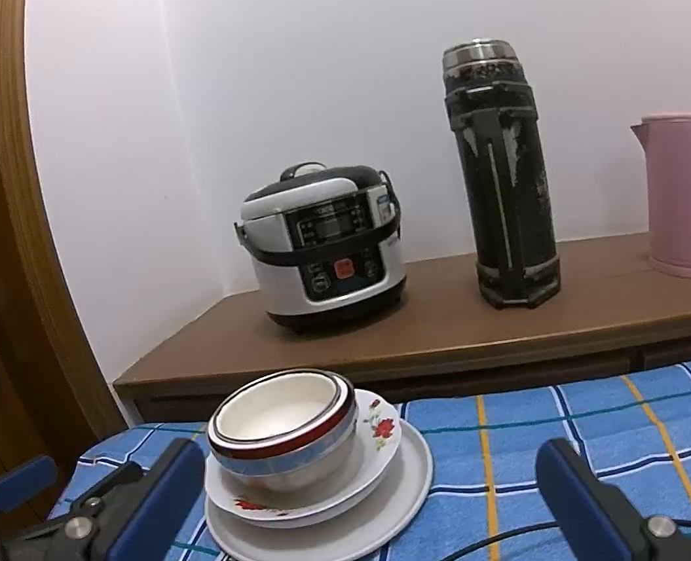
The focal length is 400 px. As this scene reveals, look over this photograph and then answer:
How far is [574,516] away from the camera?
7.4cm

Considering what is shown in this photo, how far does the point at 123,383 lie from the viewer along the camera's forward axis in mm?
532

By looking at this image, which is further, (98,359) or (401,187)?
(401,187)

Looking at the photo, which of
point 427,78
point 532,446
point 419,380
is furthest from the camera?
point 427,78

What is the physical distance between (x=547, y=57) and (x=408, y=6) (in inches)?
11.14

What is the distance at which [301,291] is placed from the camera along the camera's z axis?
49.5 cm

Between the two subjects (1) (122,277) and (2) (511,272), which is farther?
(1) (122,277)

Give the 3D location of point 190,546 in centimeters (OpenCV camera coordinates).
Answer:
(-13.1, 21.2, 25.6)

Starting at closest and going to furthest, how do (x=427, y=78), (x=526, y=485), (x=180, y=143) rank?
(x=526, y=485)
(x=427, y=78)
(x=180, y=143)

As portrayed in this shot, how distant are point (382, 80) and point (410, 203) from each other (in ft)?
0.825

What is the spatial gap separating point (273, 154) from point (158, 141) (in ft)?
0.804

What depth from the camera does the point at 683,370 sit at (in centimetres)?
30.1

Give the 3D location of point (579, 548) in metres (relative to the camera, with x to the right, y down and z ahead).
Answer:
(0.057, 0.064, 0.069)

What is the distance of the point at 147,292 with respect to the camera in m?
0.656

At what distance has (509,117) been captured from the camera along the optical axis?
395 millimetres

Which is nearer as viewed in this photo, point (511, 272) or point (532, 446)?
point (532, 446)

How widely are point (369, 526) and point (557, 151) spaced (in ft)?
2.324

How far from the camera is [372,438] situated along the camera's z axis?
1.057 ft

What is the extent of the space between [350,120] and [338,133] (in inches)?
1.34

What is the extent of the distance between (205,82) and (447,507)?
0.893m

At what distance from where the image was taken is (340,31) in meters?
0.690

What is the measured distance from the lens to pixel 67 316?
470 millimetres

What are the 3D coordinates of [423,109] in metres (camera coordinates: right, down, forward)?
(0.142, -0.327, 0.703)
